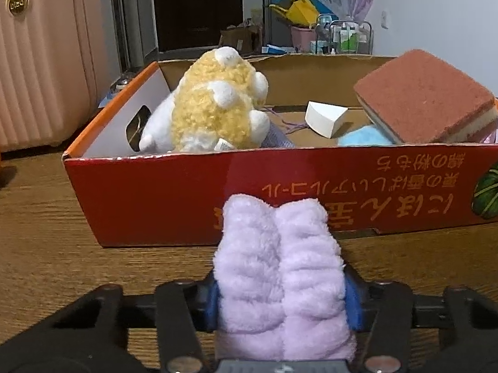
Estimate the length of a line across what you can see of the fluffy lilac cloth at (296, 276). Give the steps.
Real span ≈ 4.8 cm
Edge pixels: (215, 278), (343, 275)
Span in the image = sqrt((343 - 215)^2 + (278 - 275)^2) = 128 px
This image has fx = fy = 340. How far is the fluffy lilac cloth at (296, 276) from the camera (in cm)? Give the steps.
Depth = focal length * real span / span in the image = 340 * 4.8 / 128 = 12.8 cm
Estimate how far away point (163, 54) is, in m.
4.053
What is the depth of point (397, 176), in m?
0.193
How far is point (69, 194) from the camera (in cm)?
26.3
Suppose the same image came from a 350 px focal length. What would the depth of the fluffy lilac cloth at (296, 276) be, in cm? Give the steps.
Depth = focal length * real span / span in the image = 350 * 4.8 / 128 = 13.1 cm
